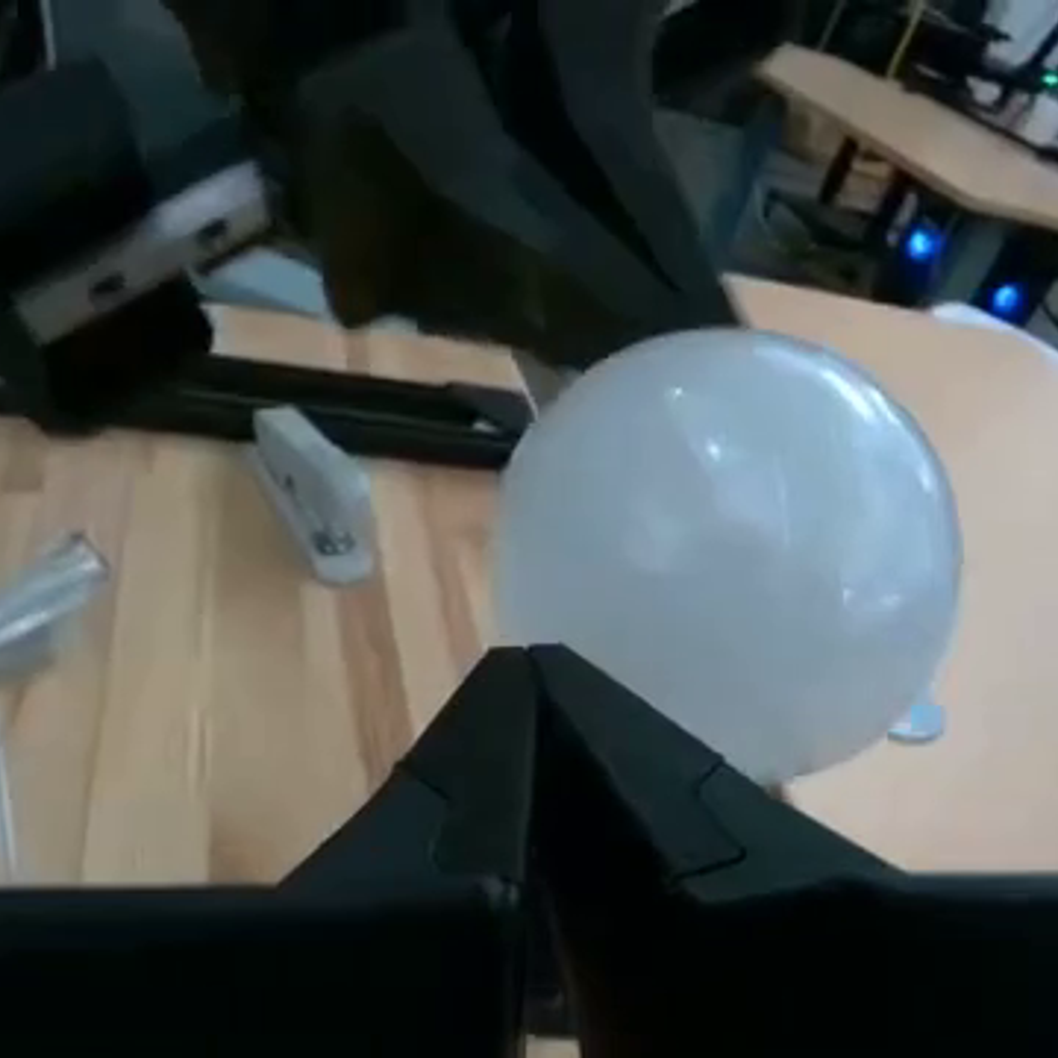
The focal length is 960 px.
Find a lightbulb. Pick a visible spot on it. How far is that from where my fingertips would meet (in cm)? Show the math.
Where the fingertips would meet: at (553, 683), depth ≈ 10.9 cm
Lightbulb: at (730, 548), depth ≈ 12.9 cm
Forward = object depth - fingertip depth = 12.9 - 10.9 = 2.0 cm
Right of the fingertips ≈ 2.6 cm
Down from the fingertips ≈ -1.5 cm
Distance = √(forward² + right² + down²) = √(2.0² + 2.6² + (-1.5)²) = 3.6 cm
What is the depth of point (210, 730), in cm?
41.3
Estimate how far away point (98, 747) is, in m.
0.390
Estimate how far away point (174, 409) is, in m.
0.576
